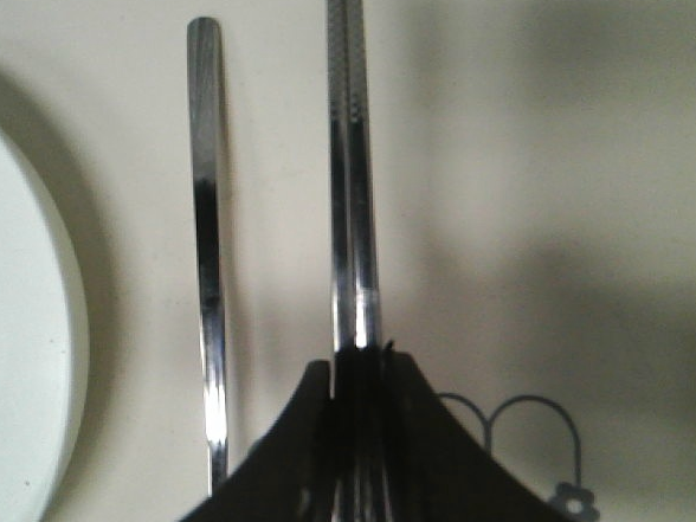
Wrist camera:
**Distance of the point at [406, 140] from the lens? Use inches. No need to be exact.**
6 inches

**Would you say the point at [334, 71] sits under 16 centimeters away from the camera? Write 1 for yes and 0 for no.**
1

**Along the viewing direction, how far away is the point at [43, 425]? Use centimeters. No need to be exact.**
17 centimeters

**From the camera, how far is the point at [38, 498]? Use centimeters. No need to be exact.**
17 centimeters

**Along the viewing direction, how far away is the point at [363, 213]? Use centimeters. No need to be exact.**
11 centimeters

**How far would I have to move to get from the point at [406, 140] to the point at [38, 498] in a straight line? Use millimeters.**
147 millimeters

